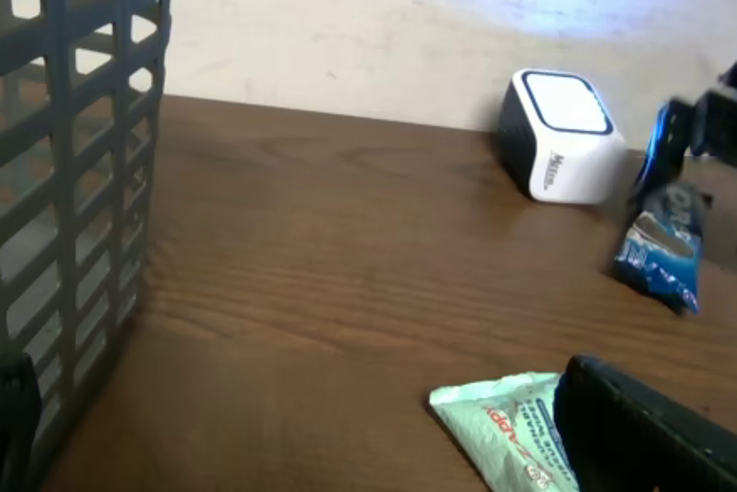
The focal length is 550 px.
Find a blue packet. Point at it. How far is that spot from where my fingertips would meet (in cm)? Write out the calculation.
Where the fingertips would meet: pixel (287, 384), depth: about 9.5 cm
Blue packet: pixel (657, 259), depth: about 39.1 cm
Ahead = object depth - fingertip depth = 39.1 - 9.5 = 29.6 cm
Right of the fingertips: about 26.5 cm
Down from the fingertips: about 1.6 cm
Total distance = sqrt(ahead^2 + right^2 + down^2) = sqrt(29.6^2 + 26.5^2 + 1.6^2) = 39.8 cm
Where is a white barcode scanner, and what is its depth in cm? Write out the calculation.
Pixel: (561, 138)
Edge pixels: (497, 131), (622, 143)
Apparent span = sqrt((622 - 497)^2 + (143 - 131)^2) = 126 px
Actual span: about 11.7 cm
Depth = focal length * actual span / apparent span = 550 * 11.7 / 126 = 51.1 cm
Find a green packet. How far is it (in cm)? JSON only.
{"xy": [497, 413], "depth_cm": 27.0}
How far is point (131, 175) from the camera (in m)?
0.23
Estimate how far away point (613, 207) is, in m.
0.52
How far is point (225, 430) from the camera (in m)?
0.27
